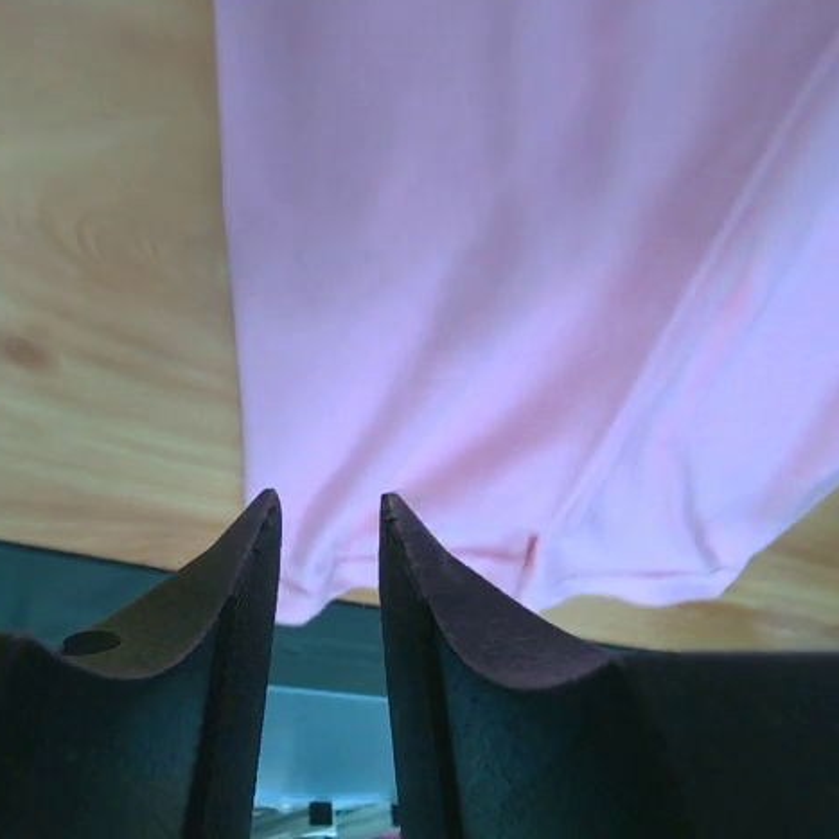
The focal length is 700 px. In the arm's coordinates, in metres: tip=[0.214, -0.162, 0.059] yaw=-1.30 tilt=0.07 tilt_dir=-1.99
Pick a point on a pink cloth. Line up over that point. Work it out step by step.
Pink cloth: pixel (563, 227)
Going straight down, the gripper lands at: (319, 330)
Offset right in the picture ~ 0.056 m
Offset up in the picture ~ 0.031 m
Picture right, in the arm's axes = (cos(yaw), sin(yaw)) = (cos(-1.30), sin(-1.30)) = (0.267, -0.964)
Picture up, in the arm's axes = (-sin(yaw), cos(yaw)) = (0.964, 0.267)
Move = offset right * picture right + offset up * picture up = 0.056 * (0.267, -0.964) + 0.031 * (0.964, 0.267) = (0.045, -0.046) m
Target = tip + move = (0.214, -0.162) + (0.045, -0.046) = (0.259, -0.208) m
Length of the move = sqrt(0.045**2 + (-0.046)**2) = 0.064 m
Lined up to begin with (within 0.02 m)? 0.064 >= 0.02, so no
